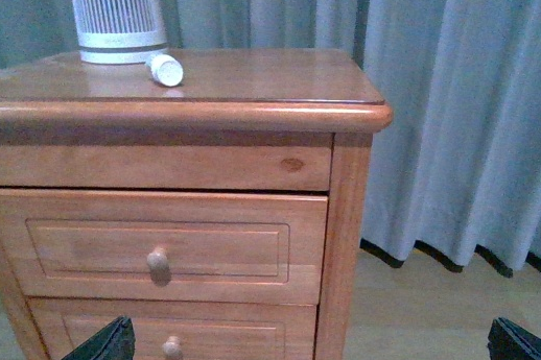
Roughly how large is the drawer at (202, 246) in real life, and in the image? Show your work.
Real size: about 37.7 cm
Edge pixels: (2, 241), (322, 250)
Size in pixels = sqrt((322 - 2)^2 + (250 - 241)^2) = 320 px
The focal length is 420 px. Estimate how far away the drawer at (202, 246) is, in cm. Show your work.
Depth = focal length * real size / size in pixels = 420 * 37.7 / 320 = 49.5 cm
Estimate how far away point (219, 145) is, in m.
0.416
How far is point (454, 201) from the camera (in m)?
0.969
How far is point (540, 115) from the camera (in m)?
0.842
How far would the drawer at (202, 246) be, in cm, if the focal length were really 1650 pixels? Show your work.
Depth = focal length * real size / size in pixels = 1650 * 37.7 / 320 = 194.4 cm
